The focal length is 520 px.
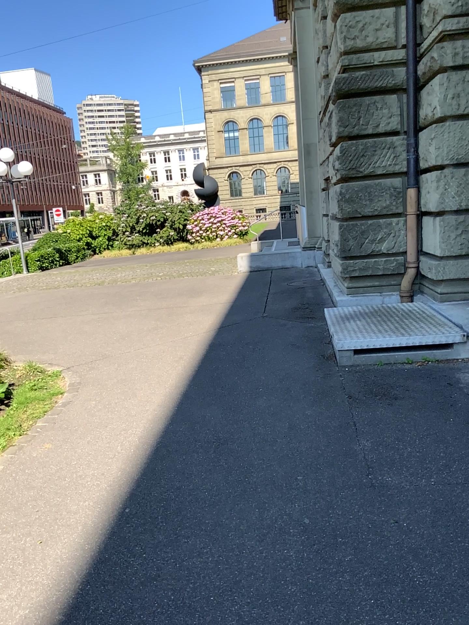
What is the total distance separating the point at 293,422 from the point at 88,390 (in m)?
1.98

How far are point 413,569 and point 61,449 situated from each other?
2355mm

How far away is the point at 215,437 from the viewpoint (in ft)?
11.4

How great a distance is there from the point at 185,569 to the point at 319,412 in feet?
5.64

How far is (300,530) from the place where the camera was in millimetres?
2428

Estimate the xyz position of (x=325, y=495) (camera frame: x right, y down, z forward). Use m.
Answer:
(0.47, 0.98, 2.68)

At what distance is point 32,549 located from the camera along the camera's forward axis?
8.18ft

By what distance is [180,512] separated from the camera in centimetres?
265

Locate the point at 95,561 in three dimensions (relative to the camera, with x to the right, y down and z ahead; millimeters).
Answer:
(-627, 1161, 2352)

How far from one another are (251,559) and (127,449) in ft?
4.59

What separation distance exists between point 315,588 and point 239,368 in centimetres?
280

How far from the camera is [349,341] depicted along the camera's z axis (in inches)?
188

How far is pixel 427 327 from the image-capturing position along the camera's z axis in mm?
4895

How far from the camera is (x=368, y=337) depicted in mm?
4859

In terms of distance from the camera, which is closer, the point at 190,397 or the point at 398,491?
the point at 398,491

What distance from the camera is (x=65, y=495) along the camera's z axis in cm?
293

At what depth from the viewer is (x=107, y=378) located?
4871 mm

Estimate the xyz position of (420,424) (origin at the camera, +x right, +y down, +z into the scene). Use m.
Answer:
(1.21, 0.77, 3.36)

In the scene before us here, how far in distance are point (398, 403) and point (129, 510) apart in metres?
2.04
